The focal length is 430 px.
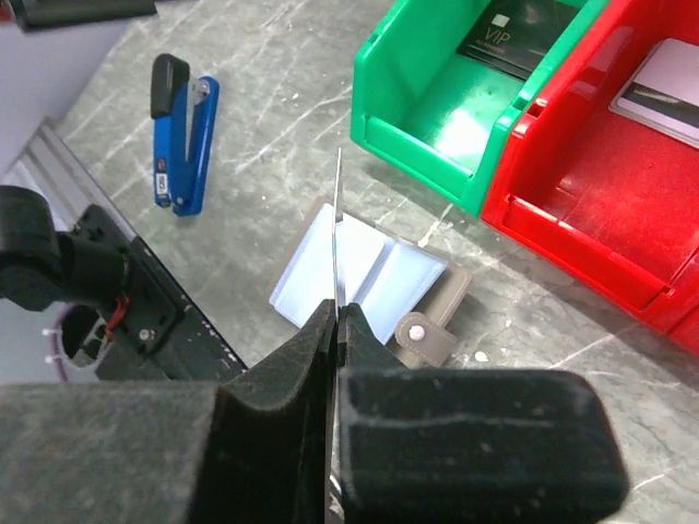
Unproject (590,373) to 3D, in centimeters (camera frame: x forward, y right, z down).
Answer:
(26.1, 14.2, 7.0)

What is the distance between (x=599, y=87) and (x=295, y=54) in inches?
10.95

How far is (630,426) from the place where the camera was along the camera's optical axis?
247 mm

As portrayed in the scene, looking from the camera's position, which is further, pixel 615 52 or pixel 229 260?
pixel 229 260

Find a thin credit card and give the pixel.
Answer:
(338, 218)

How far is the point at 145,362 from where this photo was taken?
0.400 meters

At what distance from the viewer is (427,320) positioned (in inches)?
9.71

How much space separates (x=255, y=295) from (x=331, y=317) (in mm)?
262

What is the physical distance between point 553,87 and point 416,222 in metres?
0.134

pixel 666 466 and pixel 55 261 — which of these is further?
pixel 55 261

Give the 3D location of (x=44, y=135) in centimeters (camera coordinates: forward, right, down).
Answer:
(56.6, -41.8, -16.4)

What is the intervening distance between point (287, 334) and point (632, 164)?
276 millimetres

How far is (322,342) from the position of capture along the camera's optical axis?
0.104 meters

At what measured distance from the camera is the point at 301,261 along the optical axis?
0.347 metres

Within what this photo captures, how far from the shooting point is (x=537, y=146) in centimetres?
24.8

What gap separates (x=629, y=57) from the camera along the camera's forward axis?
0.263 meters

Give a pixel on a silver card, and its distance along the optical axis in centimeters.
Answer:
(661, 93), 27.1 centimeters

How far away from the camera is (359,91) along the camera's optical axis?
11.79 inches

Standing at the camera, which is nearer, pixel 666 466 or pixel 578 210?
pixel 666 466

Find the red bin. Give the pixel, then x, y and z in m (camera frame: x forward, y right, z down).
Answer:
[579,186], at (0.284, 0.148, -0.048)
